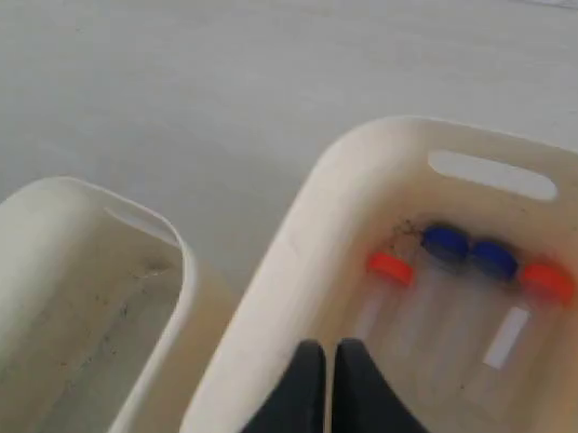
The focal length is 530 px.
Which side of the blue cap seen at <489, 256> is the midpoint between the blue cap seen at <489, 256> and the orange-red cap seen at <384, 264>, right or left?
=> left
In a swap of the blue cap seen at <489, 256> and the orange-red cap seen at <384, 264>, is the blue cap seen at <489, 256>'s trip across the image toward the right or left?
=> left
